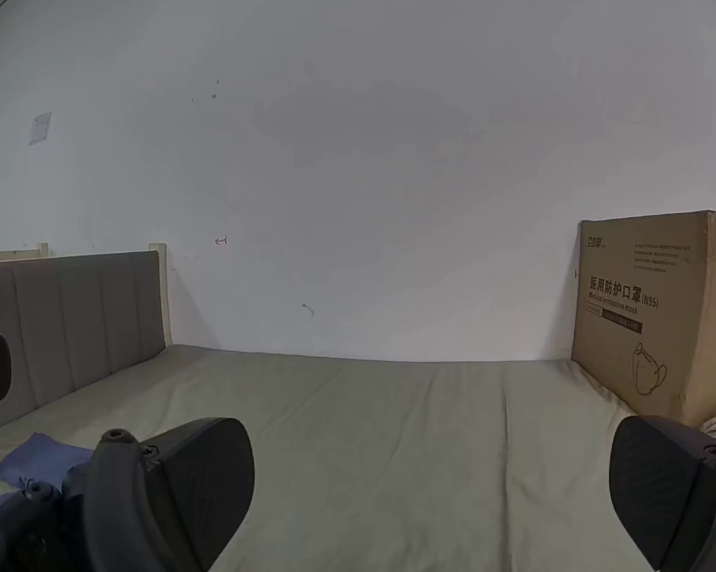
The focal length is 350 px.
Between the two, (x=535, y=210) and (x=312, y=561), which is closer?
(x=312, y=561)

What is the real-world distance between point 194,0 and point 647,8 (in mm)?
1951

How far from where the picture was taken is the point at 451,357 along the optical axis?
1.126 m

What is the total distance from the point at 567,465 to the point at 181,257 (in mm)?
1347

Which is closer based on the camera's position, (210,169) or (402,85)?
(402,85)

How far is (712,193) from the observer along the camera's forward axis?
2.710 feet

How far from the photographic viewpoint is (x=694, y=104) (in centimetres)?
78.4

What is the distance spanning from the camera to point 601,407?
0.686m

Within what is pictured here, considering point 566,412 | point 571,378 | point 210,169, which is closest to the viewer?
point 566,412

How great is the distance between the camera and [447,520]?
1.404 ft

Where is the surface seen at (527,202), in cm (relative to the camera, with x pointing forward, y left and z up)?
(101.4, -54.5, 27.0)

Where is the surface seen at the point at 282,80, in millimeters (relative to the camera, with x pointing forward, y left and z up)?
(1094, 300, 717)

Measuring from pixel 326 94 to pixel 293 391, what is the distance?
37.01 inches

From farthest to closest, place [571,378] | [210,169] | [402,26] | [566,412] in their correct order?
[210,169] → [402,26] → [571,378] → [566,412]

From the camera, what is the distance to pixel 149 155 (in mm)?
1216

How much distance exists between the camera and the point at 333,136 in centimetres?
109.2

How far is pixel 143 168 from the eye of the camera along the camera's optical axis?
4.026ft

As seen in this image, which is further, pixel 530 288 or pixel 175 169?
pixel 175 169

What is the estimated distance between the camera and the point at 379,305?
1.142 m

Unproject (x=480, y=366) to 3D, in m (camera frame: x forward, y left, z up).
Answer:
(1.062, -0.388, -0.265)

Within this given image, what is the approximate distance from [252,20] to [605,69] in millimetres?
1362

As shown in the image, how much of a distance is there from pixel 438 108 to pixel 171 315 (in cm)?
123.7

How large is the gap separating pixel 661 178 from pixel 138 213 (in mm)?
2026
